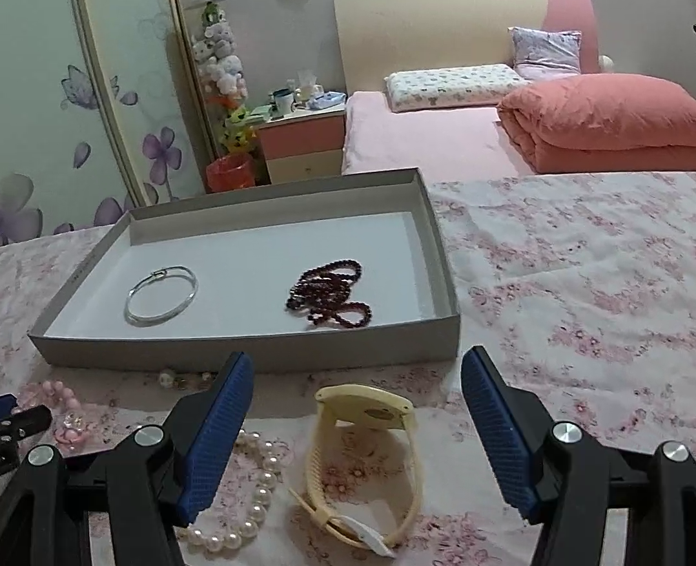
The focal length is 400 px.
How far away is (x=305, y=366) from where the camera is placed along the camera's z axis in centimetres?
22.9

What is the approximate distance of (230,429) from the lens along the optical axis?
3.84 inches

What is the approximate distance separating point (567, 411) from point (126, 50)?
6.306 ft

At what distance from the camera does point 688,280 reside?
0.225 metres

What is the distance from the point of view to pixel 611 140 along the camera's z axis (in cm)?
87.9

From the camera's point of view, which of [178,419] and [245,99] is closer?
[178,419]

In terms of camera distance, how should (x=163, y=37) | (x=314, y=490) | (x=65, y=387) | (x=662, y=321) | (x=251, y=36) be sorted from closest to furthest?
(x=314, y=490), (x=662, y=321), (x=65, y=387), (x=163, y=37), (x=251, y=36)

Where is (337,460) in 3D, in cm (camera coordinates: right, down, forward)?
(-0.6, 8.9, 18.5)

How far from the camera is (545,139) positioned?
966mm

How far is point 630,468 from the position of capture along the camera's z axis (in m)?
0.064

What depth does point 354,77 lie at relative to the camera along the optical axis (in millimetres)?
1906

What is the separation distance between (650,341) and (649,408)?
5.3cm

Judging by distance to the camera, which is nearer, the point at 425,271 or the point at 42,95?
the point at 425,271

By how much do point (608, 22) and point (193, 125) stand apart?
2.538 metres

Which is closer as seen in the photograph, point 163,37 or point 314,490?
point 314,490

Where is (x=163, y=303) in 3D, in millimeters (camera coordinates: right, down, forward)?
(-153, 19, 306)

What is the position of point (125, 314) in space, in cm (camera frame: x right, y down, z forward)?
(-18.9, 3.0, 30.1)

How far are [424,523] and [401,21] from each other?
213.4 cm

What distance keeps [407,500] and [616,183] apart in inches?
15.21

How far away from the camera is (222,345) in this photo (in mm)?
219

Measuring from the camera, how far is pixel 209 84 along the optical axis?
1852mm

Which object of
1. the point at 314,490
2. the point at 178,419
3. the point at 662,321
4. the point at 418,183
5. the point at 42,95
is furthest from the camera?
the point at 42,95

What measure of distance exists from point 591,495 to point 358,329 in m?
0.158
